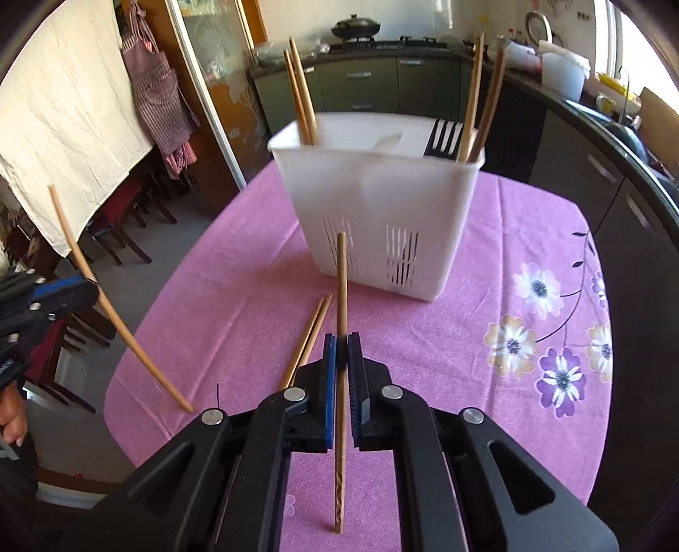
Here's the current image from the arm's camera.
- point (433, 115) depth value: 137.0 cm
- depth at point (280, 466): 5.3 cm
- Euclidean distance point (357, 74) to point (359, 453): 168.5 cm
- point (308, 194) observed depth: 18.8 cm
